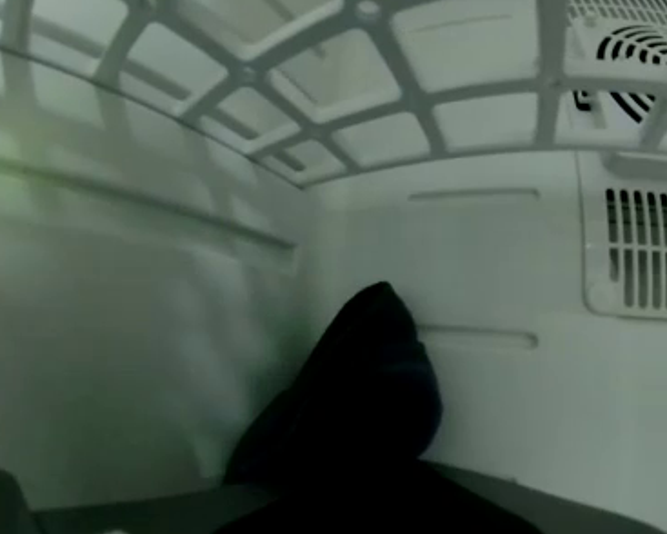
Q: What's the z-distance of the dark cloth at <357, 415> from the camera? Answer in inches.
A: 3.5 inches
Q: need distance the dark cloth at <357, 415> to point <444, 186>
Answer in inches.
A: 4.1 inches
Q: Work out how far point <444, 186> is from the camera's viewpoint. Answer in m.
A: 0.118 meters
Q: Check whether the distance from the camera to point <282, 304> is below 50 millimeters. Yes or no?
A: no
